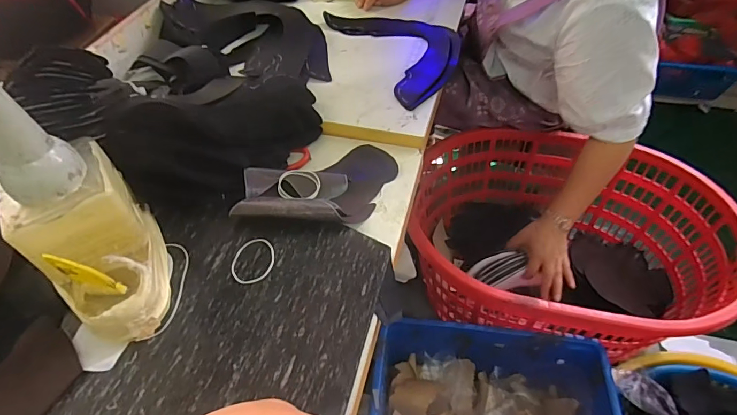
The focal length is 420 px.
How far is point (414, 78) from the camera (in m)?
0.76
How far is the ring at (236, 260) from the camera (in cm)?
49.8
